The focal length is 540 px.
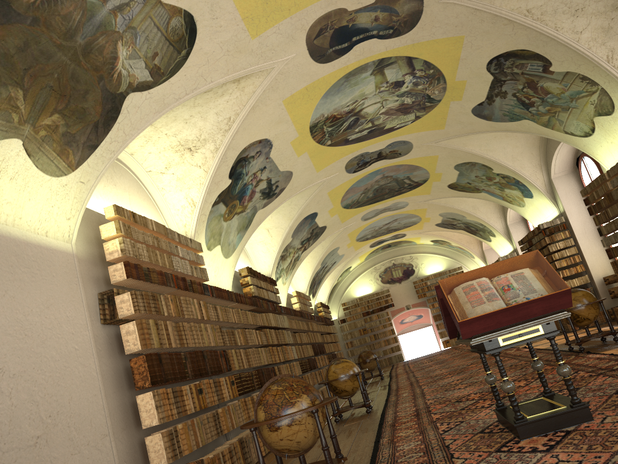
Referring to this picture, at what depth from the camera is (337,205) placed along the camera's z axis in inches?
857

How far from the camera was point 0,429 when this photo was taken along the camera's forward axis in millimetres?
5592

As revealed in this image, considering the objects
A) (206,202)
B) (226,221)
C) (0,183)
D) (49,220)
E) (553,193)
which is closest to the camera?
(0,183)

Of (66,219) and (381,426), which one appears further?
(381,426)

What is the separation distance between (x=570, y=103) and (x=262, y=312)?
1068 centimetres

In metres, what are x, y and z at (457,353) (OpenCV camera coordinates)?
(7.14, 5.31, 25.77)

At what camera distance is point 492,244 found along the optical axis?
97.0ft

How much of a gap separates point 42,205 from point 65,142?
0.96 m

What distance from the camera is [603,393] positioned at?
22.8 ft

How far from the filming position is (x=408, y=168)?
20.4 m

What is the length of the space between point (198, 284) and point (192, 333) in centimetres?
147

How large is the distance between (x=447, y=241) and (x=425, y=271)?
304 cm

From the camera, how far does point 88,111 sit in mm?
7777

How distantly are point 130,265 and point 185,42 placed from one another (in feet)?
12.0

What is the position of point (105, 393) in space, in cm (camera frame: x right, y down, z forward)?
(-298, 221, 786)

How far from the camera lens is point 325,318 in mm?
31266

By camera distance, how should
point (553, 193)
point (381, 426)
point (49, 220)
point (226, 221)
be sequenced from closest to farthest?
point (49, 220), point (381, 426), point (226, 221), point (553, 193)

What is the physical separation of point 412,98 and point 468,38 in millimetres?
2886

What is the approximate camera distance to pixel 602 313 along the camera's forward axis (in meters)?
17.7

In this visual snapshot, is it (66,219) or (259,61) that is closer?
(66,219)

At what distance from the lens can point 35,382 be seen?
634 centimetres

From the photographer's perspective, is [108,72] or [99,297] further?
[99,297]

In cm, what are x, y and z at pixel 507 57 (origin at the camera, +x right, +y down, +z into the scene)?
(460, -428, 1238)
